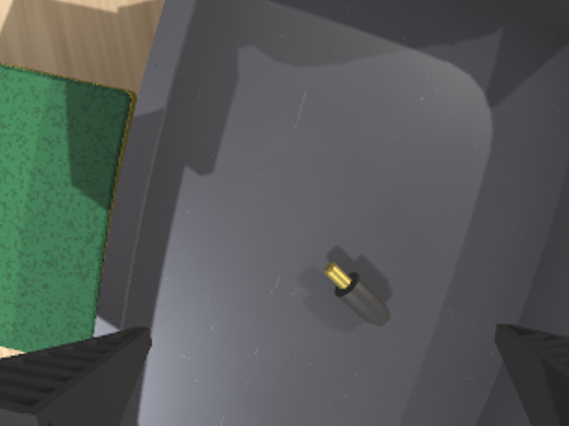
Query: Give me the range from the camera to the plug at 358,295. In metres, please. No need to be exact.
Result: 0.18
Query: I'm wondering how far the plug at 358,295 is from the bin at 375,152. In metres, please. No need to be exact.
Result: 0.05
Query: What's the distance between the spot at pixel 312,41 and the sponge at 25,202? In metres, please. No need to be exact.
Result: 0.11
Query: Please give distance of the spot at pixel 390,406 from the spot at pixel 282,30. In metres, please. No need to be exact.
Result: 0.17
Query: How far back from the lens is the bin at 375,152? In metres, please. No need to be exact.
Result: 0.18
